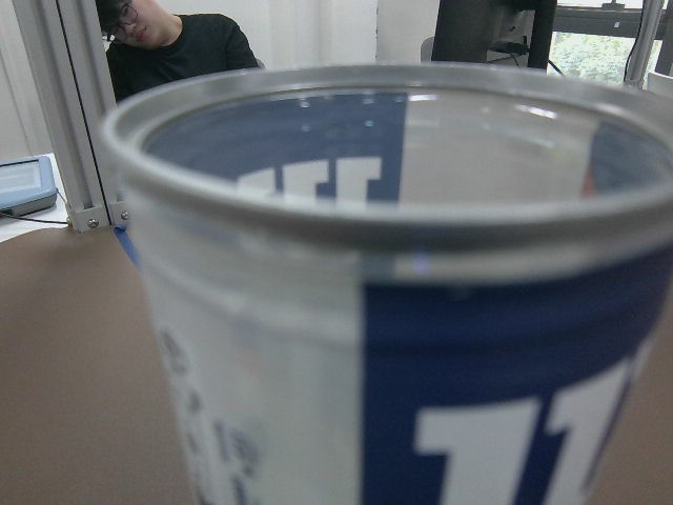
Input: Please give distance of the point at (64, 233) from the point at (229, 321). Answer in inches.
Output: 18.6 inches.
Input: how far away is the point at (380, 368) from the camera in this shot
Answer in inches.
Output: 3.7 inches.
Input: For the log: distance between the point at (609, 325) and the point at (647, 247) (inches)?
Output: 1.2 inches.
